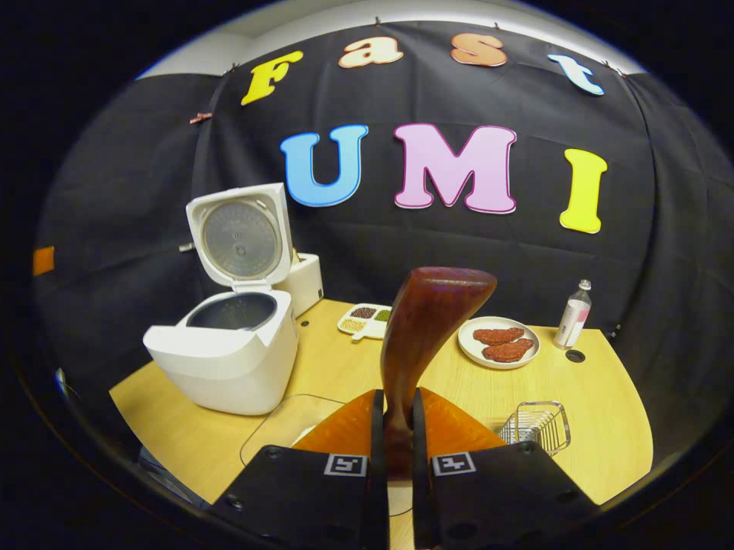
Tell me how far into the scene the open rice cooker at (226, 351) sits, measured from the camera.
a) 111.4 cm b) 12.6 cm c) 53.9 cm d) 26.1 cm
d) 26.1 cm
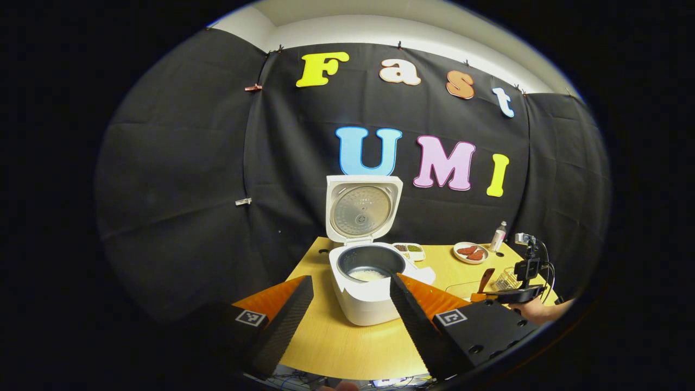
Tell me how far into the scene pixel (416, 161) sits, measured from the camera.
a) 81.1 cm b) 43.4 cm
a) 81.1 cm
